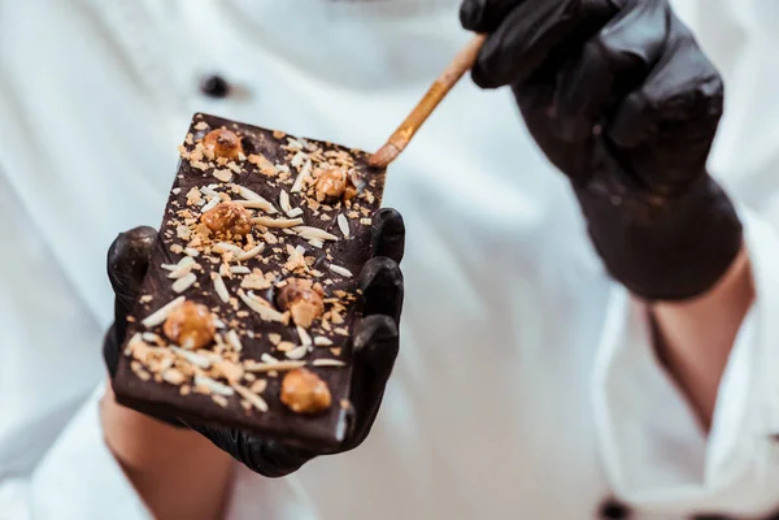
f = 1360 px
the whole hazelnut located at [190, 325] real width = 2.0 centimetres
